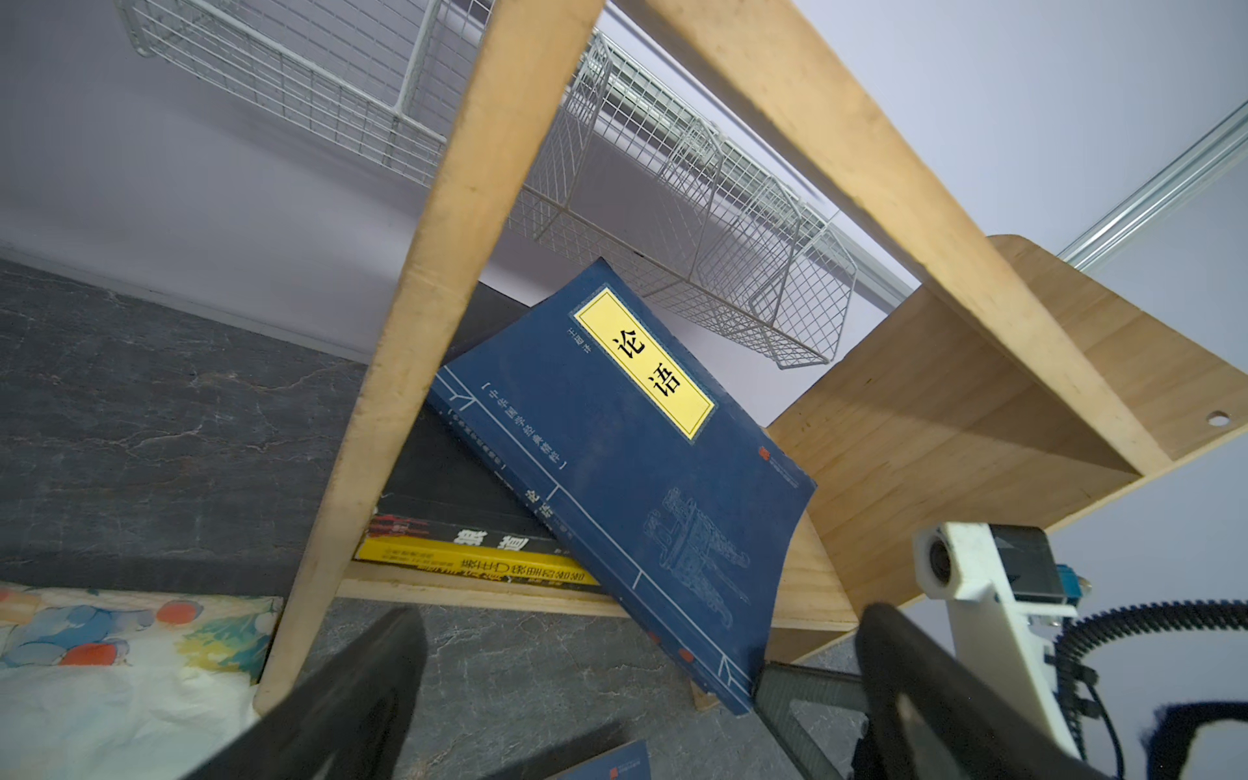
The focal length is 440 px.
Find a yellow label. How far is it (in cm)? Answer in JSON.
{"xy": [617, 331], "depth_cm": 25.1}
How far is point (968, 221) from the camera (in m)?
0.12
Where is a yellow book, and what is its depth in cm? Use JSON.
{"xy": [409, 550], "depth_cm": 17.0}
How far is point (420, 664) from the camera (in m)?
0.10
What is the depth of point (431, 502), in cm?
16.5
